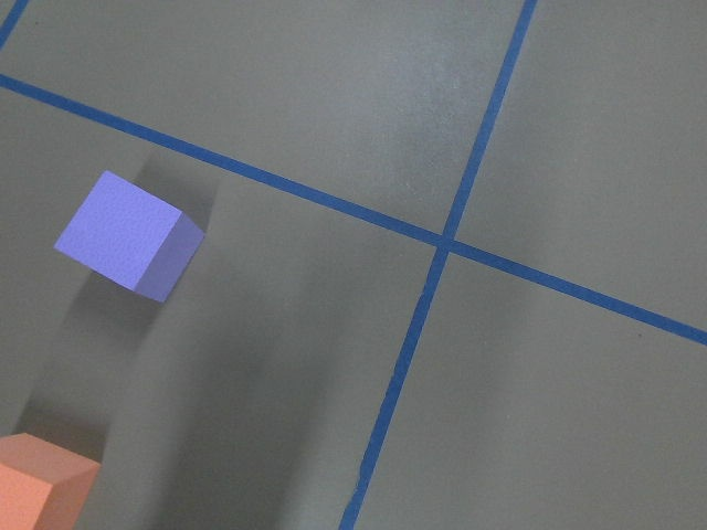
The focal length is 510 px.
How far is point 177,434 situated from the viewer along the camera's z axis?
14.38 inches

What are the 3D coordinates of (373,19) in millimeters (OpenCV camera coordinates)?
(17, -209, 435)

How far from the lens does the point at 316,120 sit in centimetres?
41.6

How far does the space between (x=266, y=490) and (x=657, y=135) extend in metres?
0.419

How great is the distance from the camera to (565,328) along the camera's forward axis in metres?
0.390

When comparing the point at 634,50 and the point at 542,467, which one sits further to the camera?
the point at 634,50

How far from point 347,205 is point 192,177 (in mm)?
124

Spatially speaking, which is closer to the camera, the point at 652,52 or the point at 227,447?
the point at 227,447

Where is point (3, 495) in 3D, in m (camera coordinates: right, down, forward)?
(-0.206, 0.137, 0.298)

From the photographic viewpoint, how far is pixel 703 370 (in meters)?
0.388

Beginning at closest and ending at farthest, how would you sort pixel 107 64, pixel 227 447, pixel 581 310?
pixel 227 447, pixel 581 310, pixel 107 64

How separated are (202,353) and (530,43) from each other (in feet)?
1.220

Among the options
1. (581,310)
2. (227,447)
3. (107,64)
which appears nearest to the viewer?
(227,447)

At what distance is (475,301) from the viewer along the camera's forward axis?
392 mm

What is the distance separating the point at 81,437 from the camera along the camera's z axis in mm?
362

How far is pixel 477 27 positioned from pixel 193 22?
0.241 meters

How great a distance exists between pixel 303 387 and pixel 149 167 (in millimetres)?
210

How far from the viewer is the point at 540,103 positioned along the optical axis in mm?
426

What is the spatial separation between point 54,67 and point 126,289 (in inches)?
7.80

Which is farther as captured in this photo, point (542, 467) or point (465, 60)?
point (465, 60)

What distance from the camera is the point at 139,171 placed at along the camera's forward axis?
0.402m

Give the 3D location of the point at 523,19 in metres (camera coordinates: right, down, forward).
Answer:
(0.147, -0.212, 0.441)

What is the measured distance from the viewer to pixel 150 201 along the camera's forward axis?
0.336m
